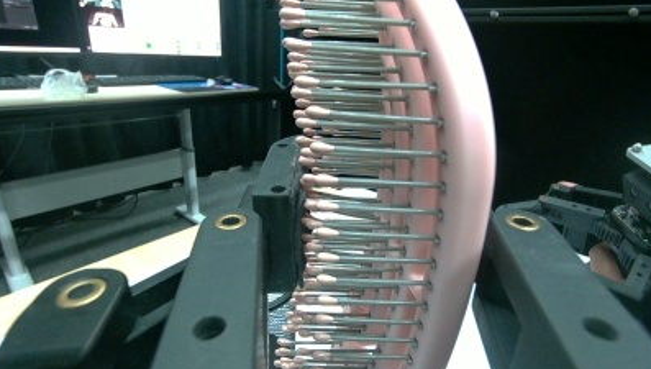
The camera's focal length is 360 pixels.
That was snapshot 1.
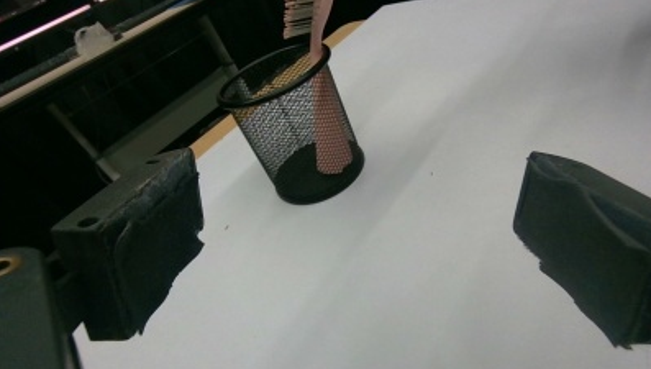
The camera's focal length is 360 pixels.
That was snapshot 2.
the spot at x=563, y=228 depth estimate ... 8 centimeters.
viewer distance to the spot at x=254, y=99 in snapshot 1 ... 137 centimeters.
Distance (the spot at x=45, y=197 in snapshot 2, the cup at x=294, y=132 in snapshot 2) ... 158 centimeters.
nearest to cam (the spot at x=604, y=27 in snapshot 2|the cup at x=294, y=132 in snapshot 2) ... The cup at x=294, y=132 in snapshot 2.
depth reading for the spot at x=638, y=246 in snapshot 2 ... 6 centimeters.
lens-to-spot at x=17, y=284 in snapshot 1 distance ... 135 centimeters.
